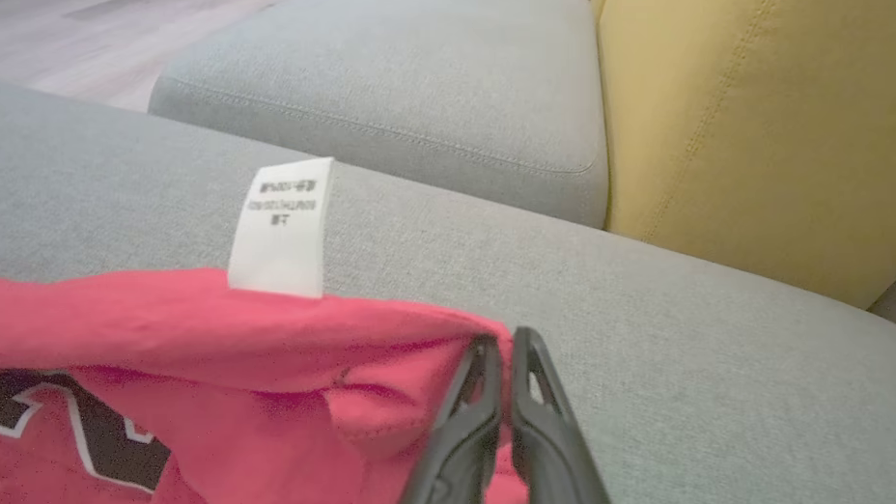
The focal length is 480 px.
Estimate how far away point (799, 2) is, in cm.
36.4
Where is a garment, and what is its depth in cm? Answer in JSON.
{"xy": [3, 444], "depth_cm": 15.7}
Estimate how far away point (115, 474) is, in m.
0.161
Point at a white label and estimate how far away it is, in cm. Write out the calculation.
Pixel: (278, 239)
Edges: (274, 292), (284, 164)
Size in the image = sqrt((284 - 274)^2 + (292 - 164)^2) = 128 px
Real size: about 3.0 cm
Depth = focal length * real size / size in the image = 480 * 3.0 / 128 = 11.2 cm
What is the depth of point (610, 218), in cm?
60.4
